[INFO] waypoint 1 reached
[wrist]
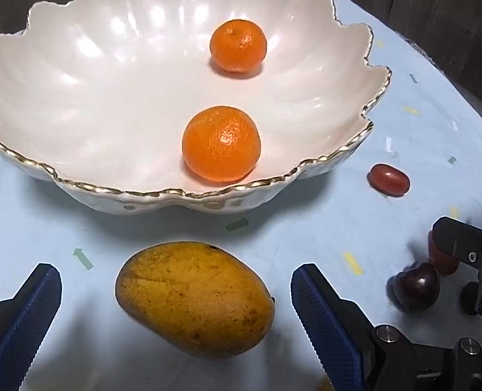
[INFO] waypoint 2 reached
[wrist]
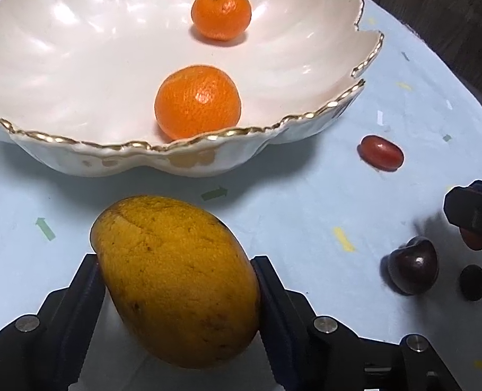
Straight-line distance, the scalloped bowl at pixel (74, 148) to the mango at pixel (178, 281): 5 centimeters.
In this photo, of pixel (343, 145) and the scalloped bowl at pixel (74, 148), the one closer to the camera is the scalloped bowl at pixel (74, 148).
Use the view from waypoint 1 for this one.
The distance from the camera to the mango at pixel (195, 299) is 13 centimeters.
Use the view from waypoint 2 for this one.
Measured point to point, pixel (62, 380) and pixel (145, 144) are 8 centimeters apart.
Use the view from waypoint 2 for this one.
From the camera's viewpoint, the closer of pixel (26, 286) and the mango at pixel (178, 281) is the mango at pixel (178, 281).
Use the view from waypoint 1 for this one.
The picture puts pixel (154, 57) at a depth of 27 centimeters.
